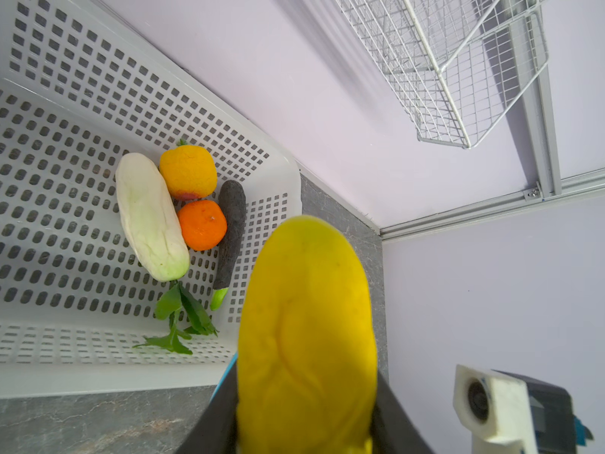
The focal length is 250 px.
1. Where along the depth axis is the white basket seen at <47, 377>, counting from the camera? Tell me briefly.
The white basket seen at <47, 377> is at a depth of 147 mm.
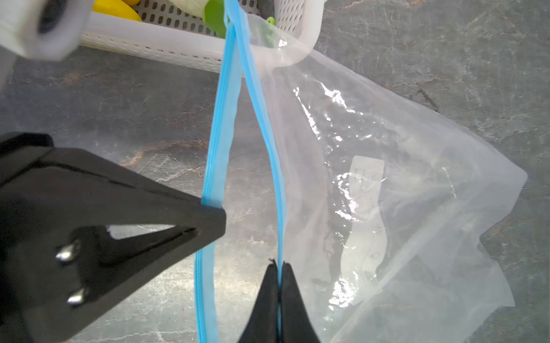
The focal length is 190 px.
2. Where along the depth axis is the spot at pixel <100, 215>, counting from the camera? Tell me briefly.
The spot at pixel <100, 215> is at a depth of 73 mm.
